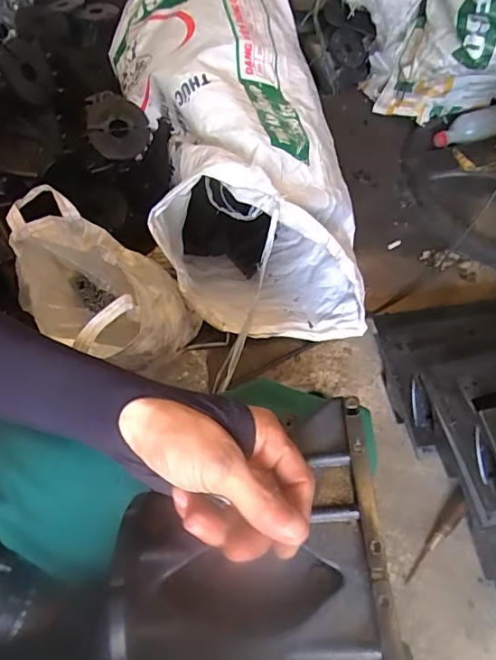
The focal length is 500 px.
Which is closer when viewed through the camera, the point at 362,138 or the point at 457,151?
the point at 457,151

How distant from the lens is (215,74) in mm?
829

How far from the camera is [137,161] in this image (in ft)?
3.432

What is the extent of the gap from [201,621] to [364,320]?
0.705 m

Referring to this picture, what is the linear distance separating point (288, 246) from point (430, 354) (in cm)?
39.3

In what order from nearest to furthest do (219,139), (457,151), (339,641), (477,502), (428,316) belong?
(339,641) < (477,502) < (219,139) < (428,316) < (457,151)

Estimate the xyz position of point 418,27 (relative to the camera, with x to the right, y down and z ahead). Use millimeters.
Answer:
(428, -759, 1211)

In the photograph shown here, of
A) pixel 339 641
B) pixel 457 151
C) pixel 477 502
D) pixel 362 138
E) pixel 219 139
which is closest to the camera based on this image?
pixel 339 641

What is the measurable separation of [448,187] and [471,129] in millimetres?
196

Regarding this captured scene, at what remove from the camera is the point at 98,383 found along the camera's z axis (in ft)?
1.023

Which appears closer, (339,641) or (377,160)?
(339,641)

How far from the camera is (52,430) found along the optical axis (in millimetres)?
330

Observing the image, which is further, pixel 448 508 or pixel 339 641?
pixel 448 508

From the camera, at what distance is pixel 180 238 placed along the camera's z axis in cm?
95.1

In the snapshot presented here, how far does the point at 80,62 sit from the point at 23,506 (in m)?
1.163

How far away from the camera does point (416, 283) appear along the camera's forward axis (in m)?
1.043

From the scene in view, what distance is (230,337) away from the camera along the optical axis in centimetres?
88.3

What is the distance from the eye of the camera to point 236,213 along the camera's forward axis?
78.5cm

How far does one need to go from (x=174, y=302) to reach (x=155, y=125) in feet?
1.305

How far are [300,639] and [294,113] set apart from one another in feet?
2.605

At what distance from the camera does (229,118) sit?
79.2 cm

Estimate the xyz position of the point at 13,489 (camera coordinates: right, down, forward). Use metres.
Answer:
(-0.177, 0.120, 0.388)

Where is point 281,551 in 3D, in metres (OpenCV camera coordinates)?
(0.019, 0.124, 0.297)
